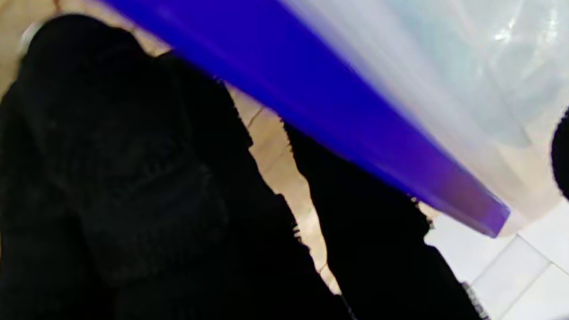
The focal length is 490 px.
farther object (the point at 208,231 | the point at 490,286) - The point at 490,286.
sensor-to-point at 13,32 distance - 110mm.
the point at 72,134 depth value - 65mm.
